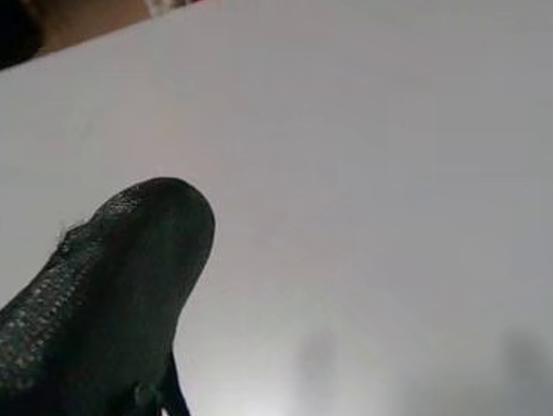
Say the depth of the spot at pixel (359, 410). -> 21.3 cm
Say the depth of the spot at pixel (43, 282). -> 7.3 cm
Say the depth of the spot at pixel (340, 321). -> 24.6 cm
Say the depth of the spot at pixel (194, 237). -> 10.2 cm
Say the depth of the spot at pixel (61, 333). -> 6.6 cm
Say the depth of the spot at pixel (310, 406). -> 22.2 cm
